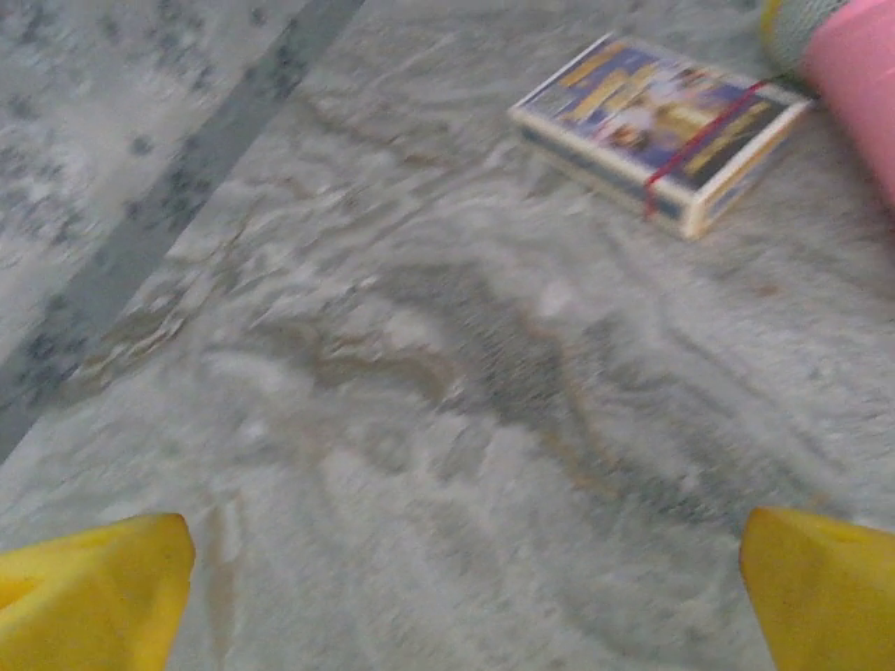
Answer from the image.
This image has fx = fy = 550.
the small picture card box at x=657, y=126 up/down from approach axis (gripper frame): up 2.2 inches
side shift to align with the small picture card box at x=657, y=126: right 2.8 inches
